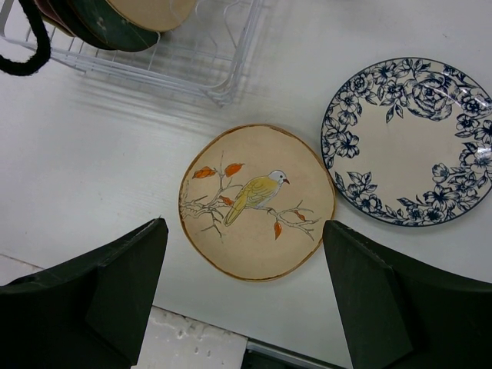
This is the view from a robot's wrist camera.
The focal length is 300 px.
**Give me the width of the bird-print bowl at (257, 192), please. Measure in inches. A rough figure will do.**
Approx. 8 in

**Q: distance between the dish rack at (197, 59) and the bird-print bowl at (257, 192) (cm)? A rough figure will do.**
Approx. 22 cm

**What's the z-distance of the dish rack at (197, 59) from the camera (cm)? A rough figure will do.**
Approx. 45 cm

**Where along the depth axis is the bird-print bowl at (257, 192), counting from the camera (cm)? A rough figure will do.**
Approx. 40 cm

